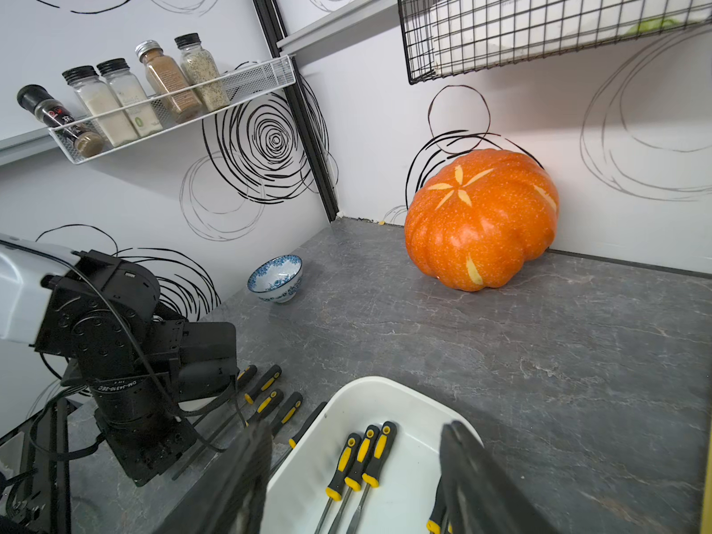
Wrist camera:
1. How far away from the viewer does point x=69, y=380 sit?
The depth is 24.3 cm.
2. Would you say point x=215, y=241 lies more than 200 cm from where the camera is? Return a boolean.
false
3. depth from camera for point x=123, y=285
It's roughly 24.9 cm from the lens.
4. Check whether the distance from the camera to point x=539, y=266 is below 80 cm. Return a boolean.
true
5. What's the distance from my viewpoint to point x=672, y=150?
About 38.4 cm.
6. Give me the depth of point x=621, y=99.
Around 39.5 cm.
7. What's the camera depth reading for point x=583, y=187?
Approximately 46.8 cm.
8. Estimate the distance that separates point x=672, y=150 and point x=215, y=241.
About 82.3 cm.
